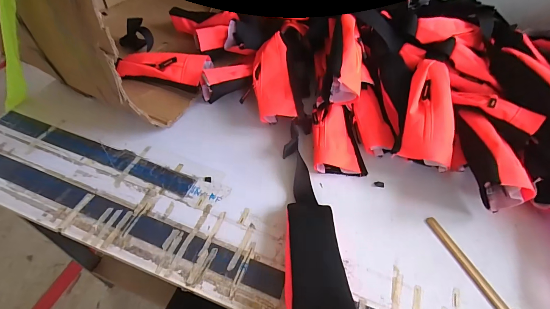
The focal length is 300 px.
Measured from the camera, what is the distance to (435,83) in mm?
558

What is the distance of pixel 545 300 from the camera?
45.0 centimetres

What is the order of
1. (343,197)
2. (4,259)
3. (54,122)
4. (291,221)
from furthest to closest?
(4,259) > (54,122) > (343,197) > (291,221)

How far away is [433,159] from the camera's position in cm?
51.8

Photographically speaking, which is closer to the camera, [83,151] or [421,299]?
[421,299]

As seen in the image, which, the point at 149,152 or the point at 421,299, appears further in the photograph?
the point at 149,152

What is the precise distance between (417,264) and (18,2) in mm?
735

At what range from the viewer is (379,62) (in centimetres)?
63.9

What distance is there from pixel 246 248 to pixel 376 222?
22.8cm

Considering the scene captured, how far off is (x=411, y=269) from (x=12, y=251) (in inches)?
53.77

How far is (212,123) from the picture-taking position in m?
0.650

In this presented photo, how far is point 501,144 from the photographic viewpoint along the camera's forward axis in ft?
1.614

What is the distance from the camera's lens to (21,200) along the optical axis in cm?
49.8

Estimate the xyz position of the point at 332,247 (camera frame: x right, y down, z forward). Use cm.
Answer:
(8.7, 14.2, 45.3)

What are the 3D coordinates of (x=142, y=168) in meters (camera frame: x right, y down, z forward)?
(-0.246, 0.026, 0.548)

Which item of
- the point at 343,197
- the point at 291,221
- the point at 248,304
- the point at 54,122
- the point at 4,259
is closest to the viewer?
the point at 248,304

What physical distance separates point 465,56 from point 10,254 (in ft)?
5.122

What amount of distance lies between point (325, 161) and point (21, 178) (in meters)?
0.550

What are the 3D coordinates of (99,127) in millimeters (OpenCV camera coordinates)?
(-361, -55, 608)

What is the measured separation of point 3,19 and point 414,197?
0.729 m

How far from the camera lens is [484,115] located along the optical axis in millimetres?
550

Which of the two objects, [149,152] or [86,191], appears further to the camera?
[149,152]

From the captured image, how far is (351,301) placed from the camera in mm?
398
